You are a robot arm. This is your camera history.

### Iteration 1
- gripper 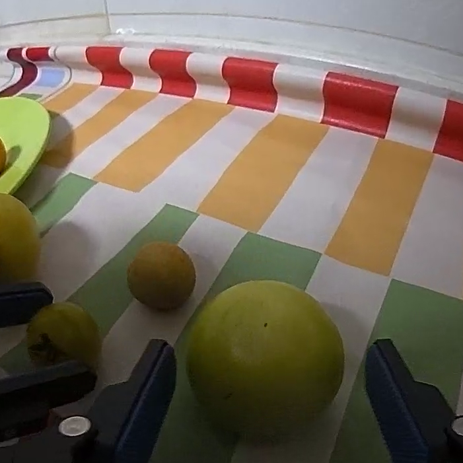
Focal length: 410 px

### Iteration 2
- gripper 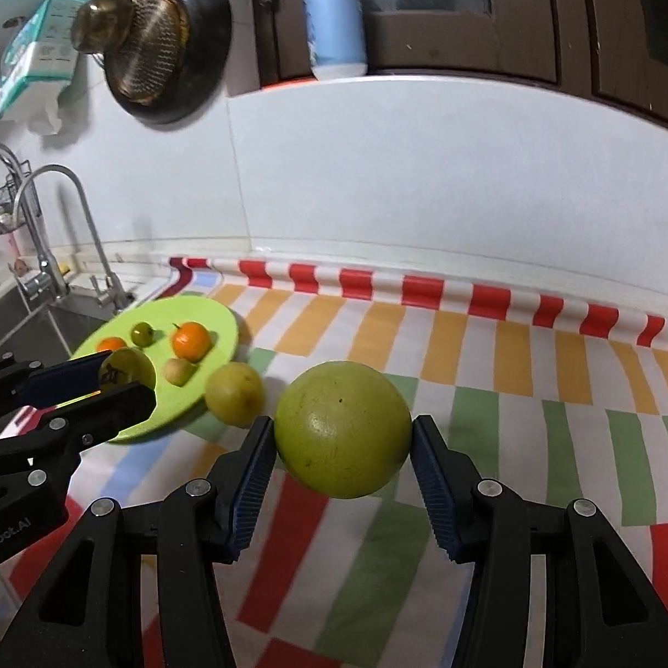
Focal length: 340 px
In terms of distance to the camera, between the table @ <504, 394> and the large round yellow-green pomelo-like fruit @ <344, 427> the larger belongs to the table.
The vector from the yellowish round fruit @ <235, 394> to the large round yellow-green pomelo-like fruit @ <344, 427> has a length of 15.8 cm.
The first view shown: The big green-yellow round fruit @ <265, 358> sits 10.3 cm from the camera.
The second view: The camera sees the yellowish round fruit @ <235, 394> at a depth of 23.4 cm.
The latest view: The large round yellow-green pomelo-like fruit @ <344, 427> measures 4.7 cm across.
